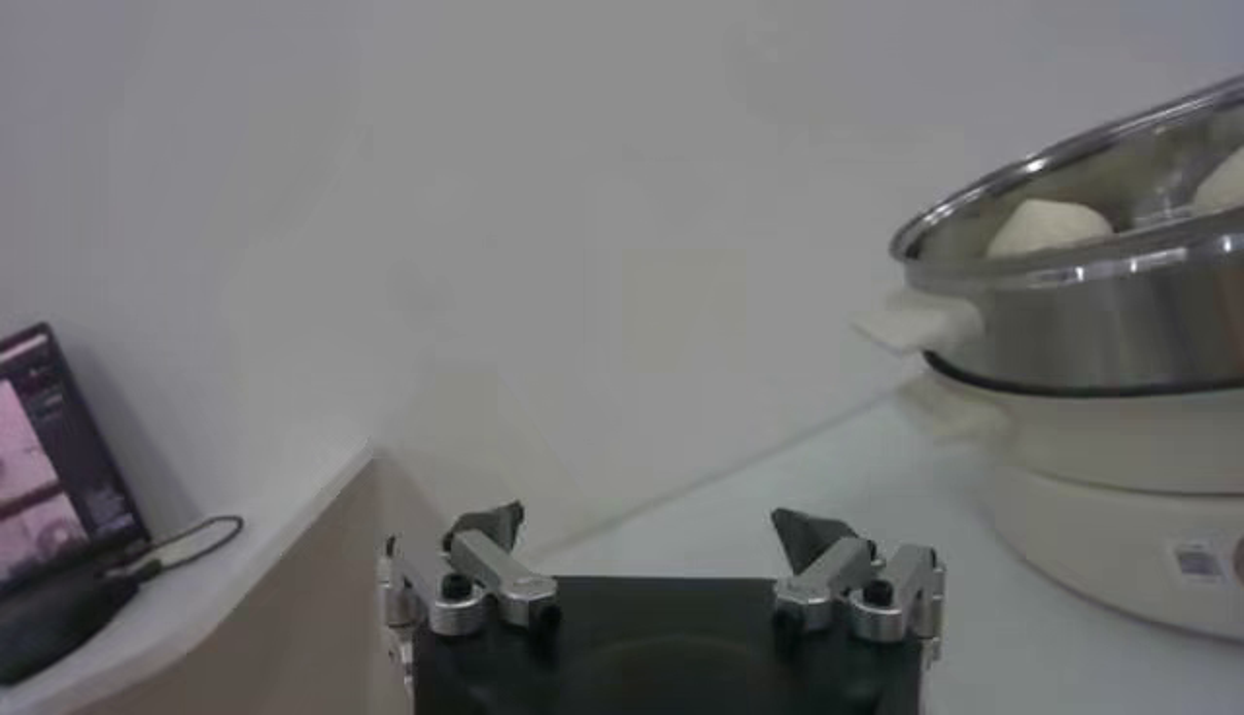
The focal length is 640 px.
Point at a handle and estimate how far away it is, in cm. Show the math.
Location: (922, 321)
Edge pixels: (856, 327), (980, 315)
Apparent span = sqrt((980 - 856)**2 + (327 - 315)**2) = 125 px
Actual span ~ 6.7 cm
Distance = focal length * actual span / apparent span = 640 * 6.7 / 125 = 34.3 cm
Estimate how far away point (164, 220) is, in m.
0.651
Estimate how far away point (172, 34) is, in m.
0.611
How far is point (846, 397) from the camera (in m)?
0.707
